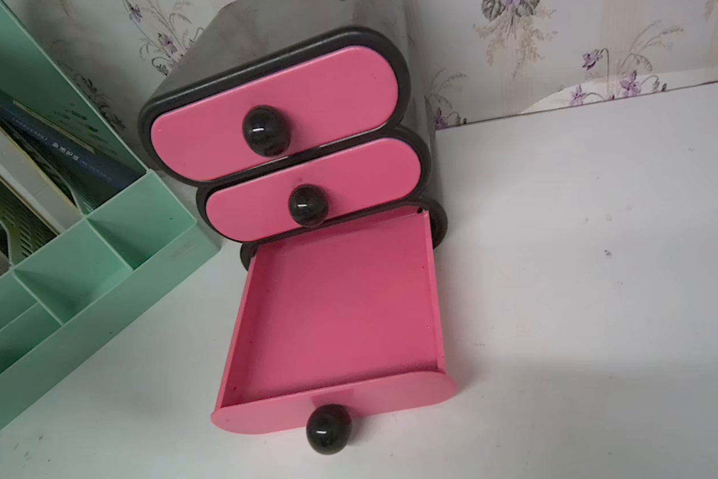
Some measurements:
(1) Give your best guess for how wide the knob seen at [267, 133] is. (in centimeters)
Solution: 3 cm
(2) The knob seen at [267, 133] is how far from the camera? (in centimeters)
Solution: 25 cm
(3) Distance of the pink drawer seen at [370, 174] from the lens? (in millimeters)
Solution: 297 mm
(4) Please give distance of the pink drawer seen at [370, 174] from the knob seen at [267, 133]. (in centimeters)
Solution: 8 cm
